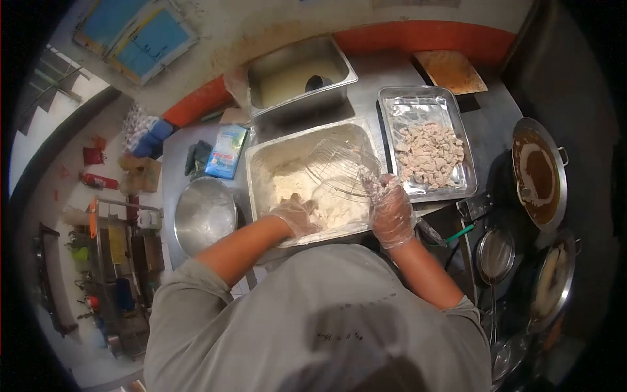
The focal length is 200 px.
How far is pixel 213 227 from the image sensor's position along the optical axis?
0.629 meters

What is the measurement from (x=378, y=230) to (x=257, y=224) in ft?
0.788

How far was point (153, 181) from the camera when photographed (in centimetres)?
162.9

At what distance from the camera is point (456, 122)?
0.530 meters

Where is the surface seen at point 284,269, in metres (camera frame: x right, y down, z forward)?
(-0.065, 0.148, 0.356)

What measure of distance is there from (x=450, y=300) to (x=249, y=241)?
408mm

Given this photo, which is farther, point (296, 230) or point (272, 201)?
point (272, 201)

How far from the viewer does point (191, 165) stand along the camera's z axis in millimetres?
652

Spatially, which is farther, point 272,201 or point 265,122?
point 265,122

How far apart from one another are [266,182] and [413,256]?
42.4 centimetres

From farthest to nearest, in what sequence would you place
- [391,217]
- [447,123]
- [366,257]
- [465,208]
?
[465,208] → [447,123] → [366,257] → [391,217]

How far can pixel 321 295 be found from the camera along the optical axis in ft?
0.909

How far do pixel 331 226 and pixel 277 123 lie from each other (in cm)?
38.4

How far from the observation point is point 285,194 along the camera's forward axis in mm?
601

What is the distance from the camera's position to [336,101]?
1.953ft

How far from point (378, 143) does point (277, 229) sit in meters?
0.401

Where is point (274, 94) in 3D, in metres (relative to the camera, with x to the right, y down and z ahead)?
(-0.149, -0.330, 0.619)

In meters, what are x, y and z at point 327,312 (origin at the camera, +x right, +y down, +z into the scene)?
(0.012, 0.164, 0.236)

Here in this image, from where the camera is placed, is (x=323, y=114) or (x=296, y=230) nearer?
(x=296, y=230)

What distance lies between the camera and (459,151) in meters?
0.512

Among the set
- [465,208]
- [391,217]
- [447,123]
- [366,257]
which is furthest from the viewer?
[465,208]

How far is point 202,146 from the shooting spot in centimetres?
64.6

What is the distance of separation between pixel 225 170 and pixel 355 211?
1.484ft
